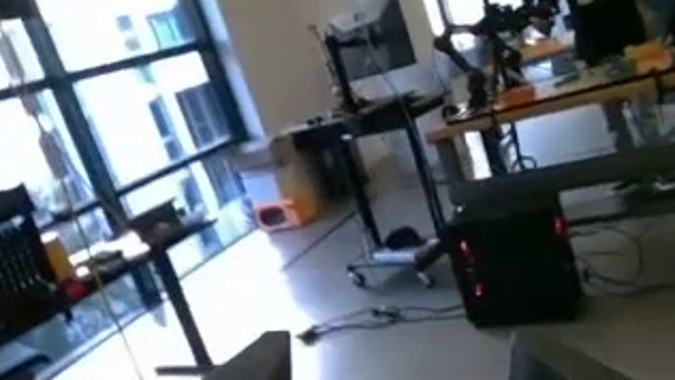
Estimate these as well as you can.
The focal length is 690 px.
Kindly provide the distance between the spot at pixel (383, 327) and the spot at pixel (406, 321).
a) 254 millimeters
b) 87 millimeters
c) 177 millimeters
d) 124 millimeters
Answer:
d
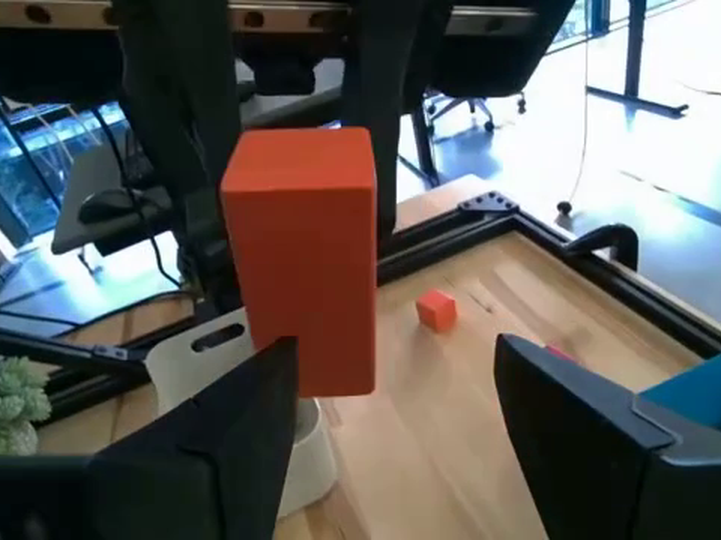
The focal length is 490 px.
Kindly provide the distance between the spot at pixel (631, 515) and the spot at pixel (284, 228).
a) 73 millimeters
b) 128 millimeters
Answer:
a
